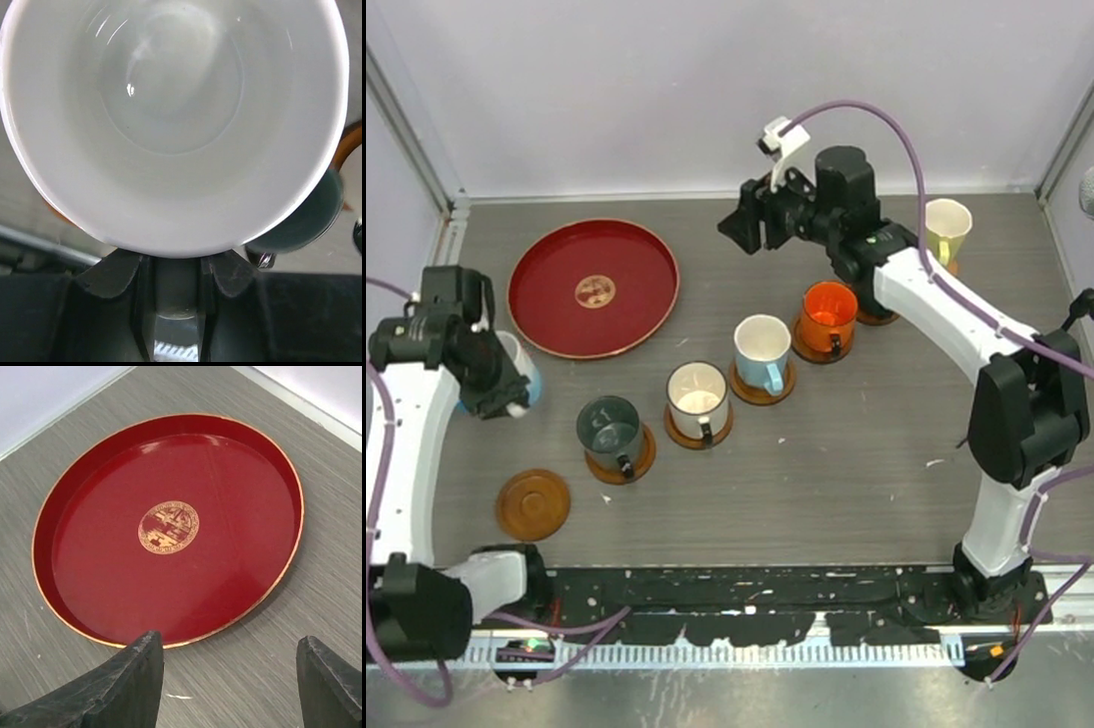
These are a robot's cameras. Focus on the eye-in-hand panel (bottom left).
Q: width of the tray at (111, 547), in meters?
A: ~0.303 meters
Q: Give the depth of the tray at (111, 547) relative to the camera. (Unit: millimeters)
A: ~480 millimeters
